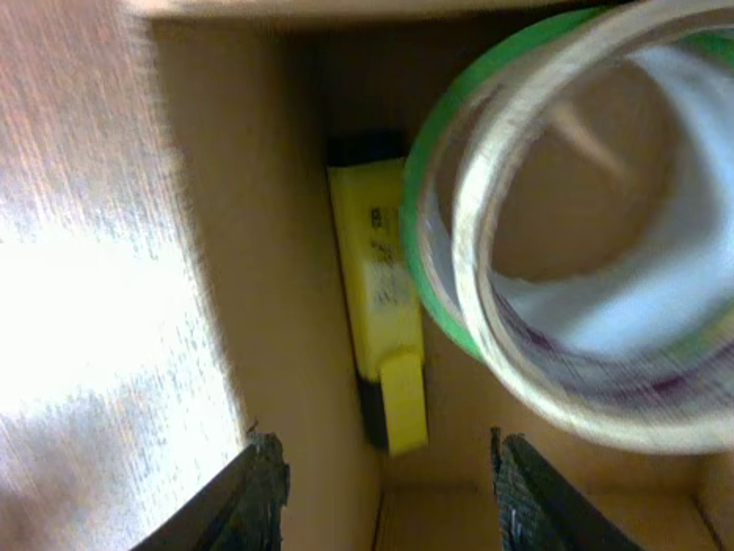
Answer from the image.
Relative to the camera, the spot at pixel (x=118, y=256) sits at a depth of 20.2 centimetres.
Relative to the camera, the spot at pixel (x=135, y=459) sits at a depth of 24.9 centimetres.
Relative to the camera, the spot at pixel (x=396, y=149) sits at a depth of 15.7 centimetres.
